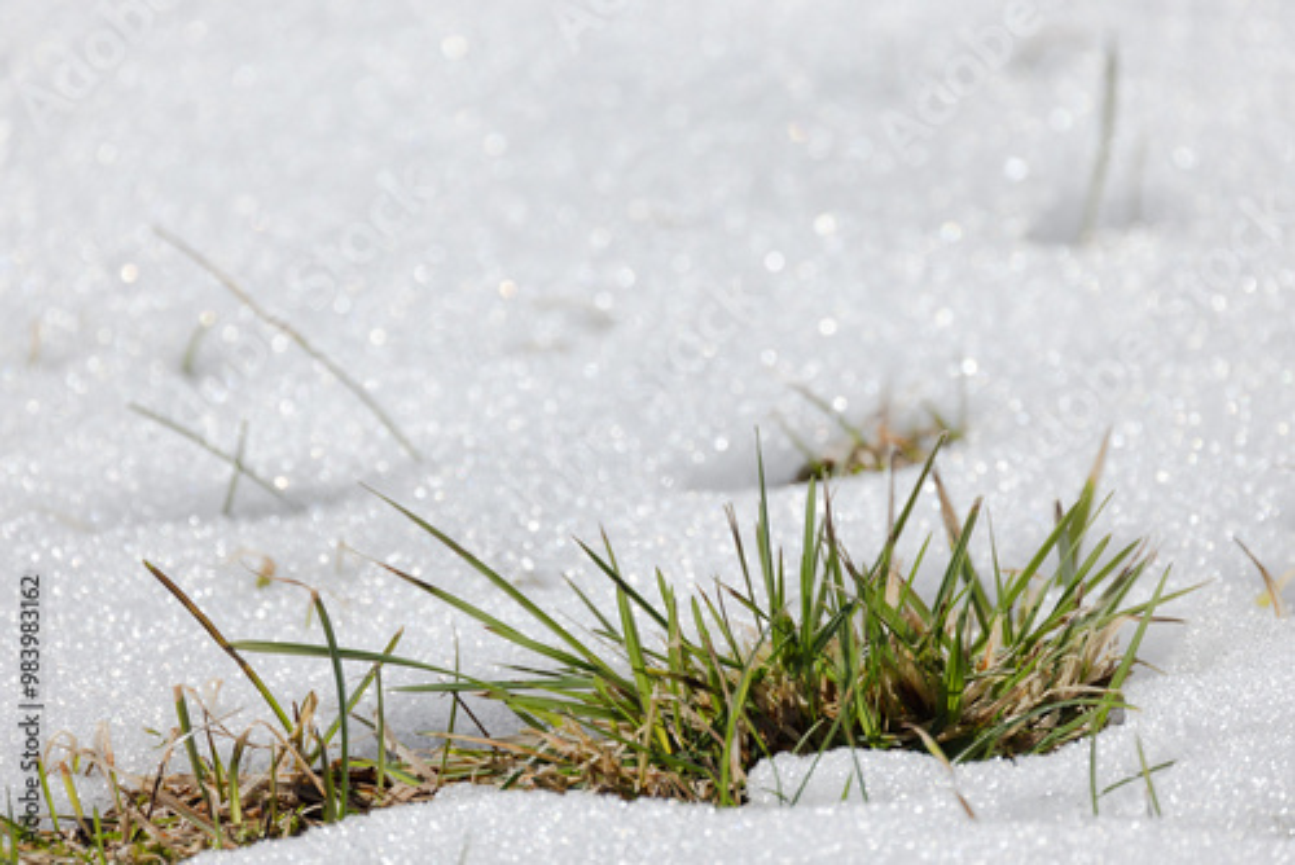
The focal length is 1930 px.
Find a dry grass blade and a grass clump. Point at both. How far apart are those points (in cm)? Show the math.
Dry grass blade: pixel (293, 337), depth ≈ 69.0 cm
Grass clump: pixel (809, 656), depth ≈ 53.6 cm
Difference in the image plane ≈ 19.7 cm
Depth difference = 69.0 - 53.6 = 15.4 cm
Total distance = √(difference in the image plane² + depth difference²) = √(19.7² + 15.4²) = 25.0 cm
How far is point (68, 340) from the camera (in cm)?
76.2
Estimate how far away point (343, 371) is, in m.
0.742
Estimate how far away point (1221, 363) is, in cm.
70.4
